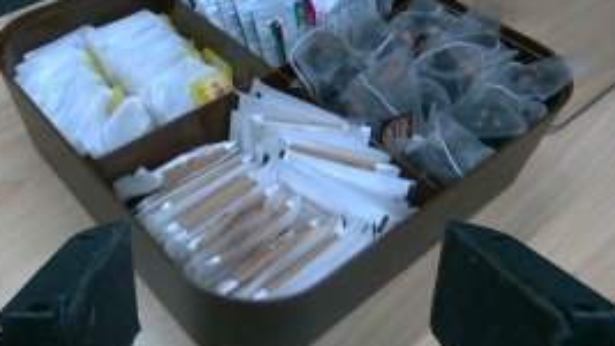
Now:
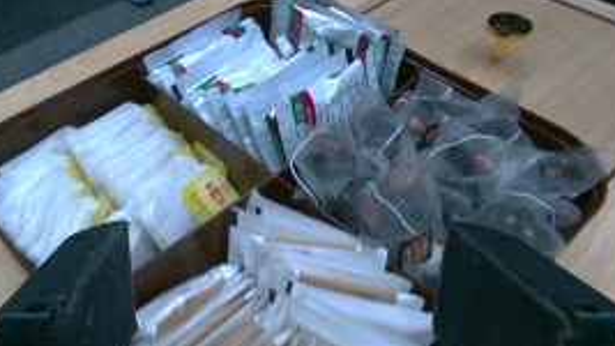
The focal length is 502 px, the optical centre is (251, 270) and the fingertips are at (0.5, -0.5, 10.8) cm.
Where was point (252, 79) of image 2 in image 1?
out of view
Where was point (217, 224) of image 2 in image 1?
[221, 106]
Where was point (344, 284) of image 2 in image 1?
[330, 154]
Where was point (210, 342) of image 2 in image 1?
[208, 191]
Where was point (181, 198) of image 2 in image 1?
[189, 92]
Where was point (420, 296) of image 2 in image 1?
[397, 167]
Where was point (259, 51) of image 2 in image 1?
out of view
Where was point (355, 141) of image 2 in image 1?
[350, 43]
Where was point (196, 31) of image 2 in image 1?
out of view
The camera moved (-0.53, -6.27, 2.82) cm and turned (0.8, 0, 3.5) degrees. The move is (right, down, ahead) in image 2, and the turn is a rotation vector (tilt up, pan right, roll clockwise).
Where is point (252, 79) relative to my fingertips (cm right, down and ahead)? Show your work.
Match in image 1: out of view, so can't triangulate
Depth by eye ≈ 29.6 cm
Right of the camera = (x - centre x) * depth / focal length = (252 - 251) * 29.6 / 502 = 0.1 cm
Down from the camera = (y - centre y) * depth / focal length = (79 - 270) * 29.6 / 502 = -11.3 cm
Offset = (right, down, depth) - fingertips = (0.1, -11.3, 29.6) - (0.5, -0.5, 10.8) = (-0.4, -10.8, 18.8) cm
If I closed now, would that point be between the fingertips? no
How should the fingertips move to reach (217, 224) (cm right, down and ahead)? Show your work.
Match in image 1: (221, 106)
Lens distortion: small
Corrected for the turn = (221, 106) rotated by (-0.8, 0, -3.5) degrees = (211, 116)
Parallax in y = 116 - 224 = -108 px
Pixels from centre = 116 - 270 = -154 px
Depth = (focal length * move down - pixels from centre * move ahead) / parallax = (502 * (-6.27) - (-154) * 2.82) / (-108) = (-3147.54 - (-434.28)) / (-108) = -2713.26 / (-108) = 25.1 cm
Right of the camera = (x - centre x) * depth / focal length = (217 - 251) * 25.1 / 502 = -1.7 cm
Down from the camera = (y - centre y) * depth / focal length = (224 - 270) * 25.1 / 502 = -2.3 cm
Offset = (right, down, depth) - fingertips = (-1.7, -2.3, 25.1) - (0.5, -0.5, 10.8) = (-2.2, -1.8, 14.3) cm
If I closed now, would that point be between the fingertips? no
